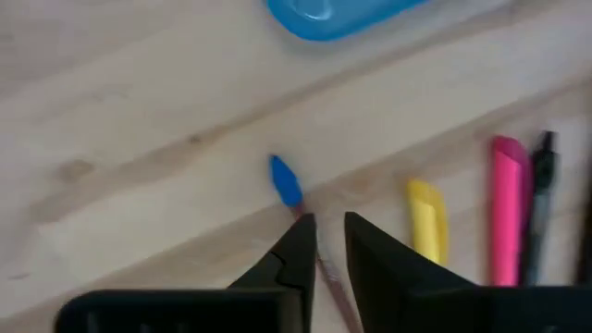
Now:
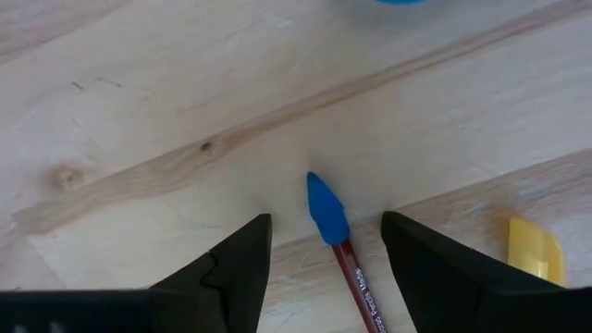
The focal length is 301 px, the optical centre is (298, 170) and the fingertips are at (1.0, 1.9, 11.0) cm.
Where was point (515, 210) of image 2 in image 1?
[411, 174]
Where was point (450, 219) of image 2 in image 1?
[371, 182]
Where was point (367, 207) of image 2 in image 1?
[314, 177]
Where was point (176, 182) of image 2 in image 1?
[173, 168]
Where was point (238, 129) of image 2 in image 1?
[219, 127]
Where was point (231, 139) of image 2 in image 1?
[215, 134]
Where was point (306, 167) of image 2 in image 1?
[268, 151]
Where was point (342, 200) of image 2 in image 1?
[296, 174]
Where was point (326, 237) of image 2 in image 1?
[286, 203]
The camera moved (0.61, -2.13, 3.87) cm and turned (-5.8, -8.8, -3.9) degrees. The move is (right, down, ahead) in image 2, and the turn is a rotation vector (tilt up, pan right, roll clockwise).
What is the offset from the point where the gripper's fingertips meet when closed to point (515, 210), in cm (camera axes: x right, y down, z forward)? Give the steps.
In image 1: (411, 174)
Lens distortion: small
Corrected for the turn = (411, 174) rotated by (5.8, 8.8, 3.9) degrees = (468, 153)
Disparity in y = 153 - 210 = -57 px
Pixels from centre = 153 - 170 = -17 px
Depth = (focal length × move down - pixels from centre × move ahead) / disparity = (301 × (-2.13) - (-17) × 3.87) / (-57) = (-641.13 - (-65.79)) / (-57) = -575.34 / (-57) = 10.1 cm
Right of the camera = (x - centre x) × depth / focal length = (515 - 298) × 10.1 / 301 = 7.3 cm
Down from the camera = (y - centre y) × depth / focal length = (210 - 170) × 10.1 / 301 = 1.3 cm
Offset = (right, down, depth) - fingertips = (7.3, 1.3, 10.1) - (1.0, 1.9, 11.0) = (6.3, -0.6, -0.9) cm
Between the fingers? no
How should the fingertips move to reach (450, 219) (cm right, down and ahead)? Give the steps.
In image 1: (371, 182)
Lens distortion: small
Corrected for the turn = (371, 182) rotated by (5.8, 8.8, 3.9) degrees = (422, 158)
Disparity in y = 158 - 219 = -61 px
Pixels from centre = 158 - 170 = -12 px
Depth = (focal length × move down - pixels from centre × move ahead) / disparity = (301 × (-2.13) - (-12) × 3.87) / (-61) = (-641.13 - (-46.44)) / (-61) = -594.69 / (-61) = 9.7 cm
Right of the camera = (x - centre x) × depth / focal length = (450 - 298) × 9.7 / 301 = 4.9 cm
Down from the camera = (y - centre y) × depth / focal length = (219 - 170) × 9.7 / 301 = 1.6 cm
Offset = (right, down, depth) - fingertips = (4.9, 1.6, 9.7) - (1.0, 1.9, 11.0) = (3.9, -0.3, -1.3) cm
Between the fingers? maybe
